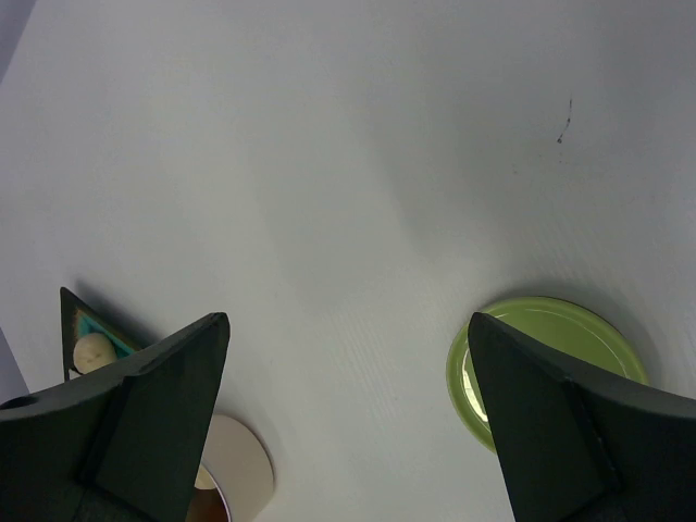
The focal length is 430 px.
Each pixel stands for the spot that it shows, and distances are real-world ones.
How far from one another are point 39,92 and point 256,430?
1.551 ft

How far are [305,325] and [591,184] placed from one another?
0.237 metres

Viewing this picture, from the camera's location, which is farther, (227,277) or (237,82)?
(227,277)

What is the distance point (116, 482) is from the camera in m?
0.078

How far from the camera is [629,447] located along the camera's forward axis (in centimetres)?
6.3

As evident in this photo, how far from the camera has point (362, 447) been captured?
1.188 feet

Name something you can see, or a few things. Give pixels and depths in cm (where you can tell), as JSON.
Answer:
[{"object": "lid", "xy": [533, 326]}, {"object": "ball", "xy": [92, 350], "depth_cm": 51.5}, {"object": "lunch box", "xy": [98, 325], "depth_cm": 52.9}]

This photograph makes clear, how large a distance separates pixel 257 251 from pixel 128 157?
7.64 inches

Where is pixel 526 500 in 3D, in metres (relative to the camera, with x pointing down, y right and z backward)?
(0.056, 0.042, -0.101)

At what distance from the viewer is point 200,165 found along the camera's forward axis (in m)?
0.387

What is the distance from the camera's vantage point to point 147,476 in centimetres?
9.0

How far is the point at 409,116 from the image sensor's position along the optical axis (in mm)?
274

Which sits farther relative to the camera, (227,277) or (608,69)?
(227,277)

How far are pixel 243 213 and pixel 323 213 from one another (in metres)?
0.086

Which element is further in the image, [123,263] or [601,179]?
[123,263]

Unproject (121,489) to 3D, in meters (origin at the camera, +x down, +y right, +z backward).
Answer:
(0.043, -0.044, -0.080)

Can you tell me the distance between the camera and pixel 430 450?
1.070 feet

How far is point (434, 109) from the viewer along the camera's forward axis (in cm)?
26.5
